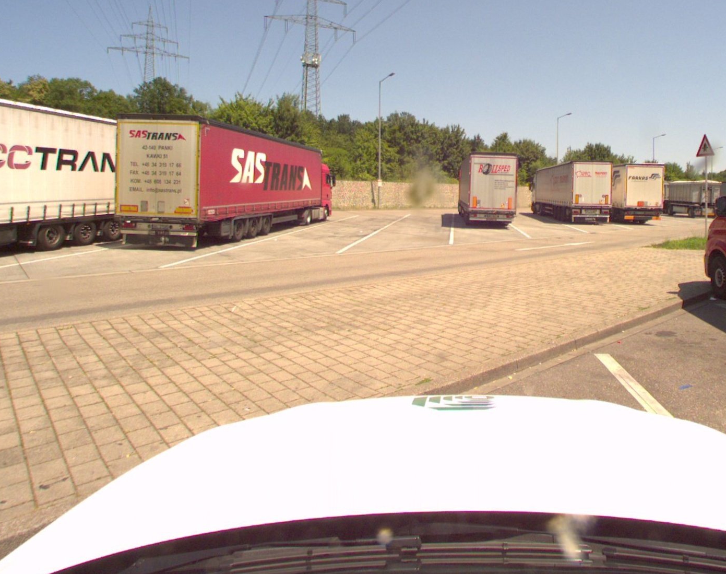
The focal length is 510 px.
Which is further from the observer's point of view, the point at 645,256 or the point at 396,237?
the point at 396,237

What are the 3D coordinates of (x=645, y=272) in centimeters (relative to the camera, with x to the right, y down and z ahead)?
(565, -22, 938)

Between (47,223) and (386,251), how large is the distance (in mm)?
9683

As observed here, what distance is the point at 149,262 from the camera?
46.5 feet

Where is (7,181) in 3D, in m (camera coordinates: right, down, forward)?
(-9.02, -2.82, 14.57)

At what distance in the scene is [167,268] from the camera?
13.2m

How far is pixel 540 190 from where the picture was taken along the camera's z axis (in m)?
40.4

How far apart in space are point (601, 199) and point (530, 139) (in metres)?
44.6

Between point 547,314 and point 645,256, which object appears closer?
point 547,314

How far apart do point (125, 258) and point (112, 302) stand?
23.1ft

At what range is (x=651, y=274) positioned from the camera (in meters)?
9.15

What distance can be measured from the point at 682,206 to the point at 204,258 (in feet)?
147

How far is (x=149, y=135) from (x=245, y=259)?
489 cm

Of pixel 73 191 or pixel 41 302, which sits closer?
pixel 41 302

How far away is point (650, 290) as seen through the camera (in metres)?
7.67

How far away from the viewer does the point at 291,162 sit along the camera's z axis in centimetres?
2356

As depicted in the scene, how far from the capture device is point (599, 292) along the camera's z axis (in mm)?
7550

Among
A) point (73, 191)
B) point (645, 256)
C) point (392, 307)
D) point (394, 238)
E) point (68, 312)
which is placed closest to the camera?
point (392, 307)

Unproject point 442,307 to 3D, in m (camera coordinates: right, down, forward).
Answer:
(1.11, 0.27, 6.83)

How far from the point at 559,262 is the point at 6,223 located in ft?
46.1

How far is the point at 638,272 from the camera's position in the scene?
9.43 meters

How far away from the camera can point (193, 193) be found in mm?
15475

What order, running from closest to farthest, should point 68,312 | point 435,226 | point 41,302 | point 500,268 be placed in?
point 68,312 < point 41,302 < point 500,268 < point 435,226
